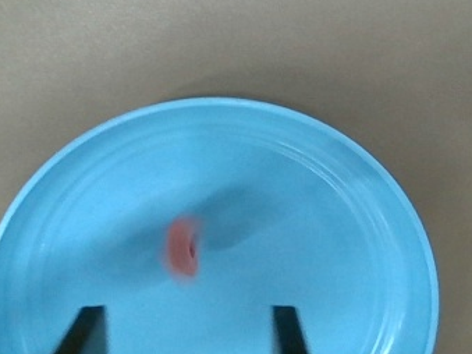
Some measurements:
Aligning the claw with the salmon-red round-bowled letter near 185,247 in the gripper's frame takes 0.2 in to the left and 0.1 in up.
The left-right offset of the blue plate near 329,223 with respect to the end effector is 2.3 in to the right.
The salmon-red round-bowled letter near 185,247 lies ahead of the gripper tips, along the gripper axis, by 3.0 in.
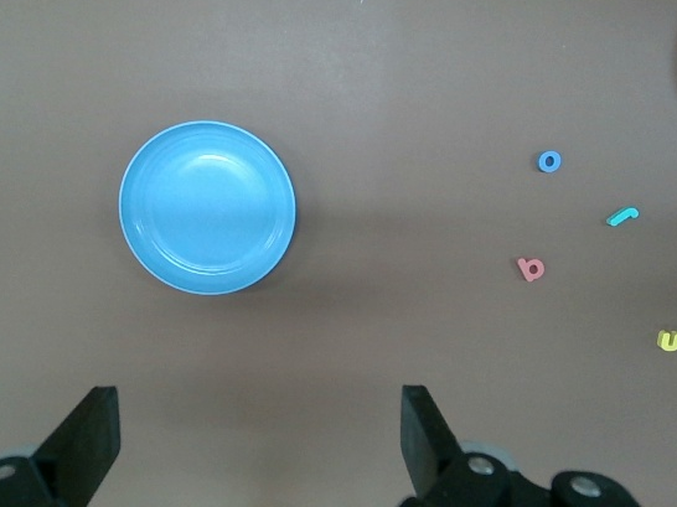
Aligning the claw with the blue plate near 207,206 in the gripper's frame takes 3.4 in to the left and 1.5 in up.
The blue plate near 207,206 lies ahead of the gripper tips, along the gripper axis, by 15.5 in.
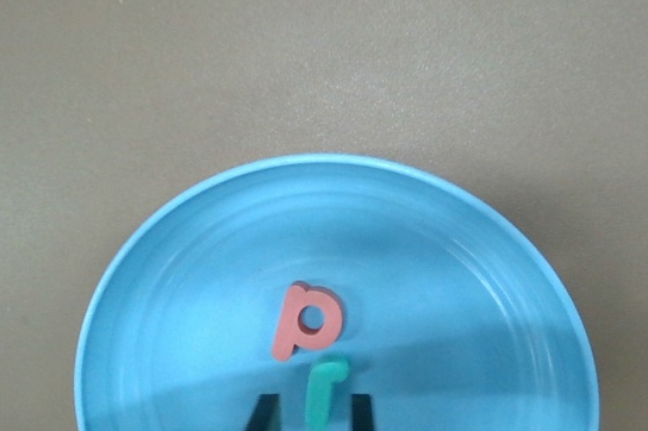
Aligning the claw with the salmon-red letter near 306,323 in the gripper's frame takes 0.1 in to the left and 1.2 in up.
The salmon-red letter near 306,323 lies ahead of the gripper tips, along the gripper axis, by 0.9 in.
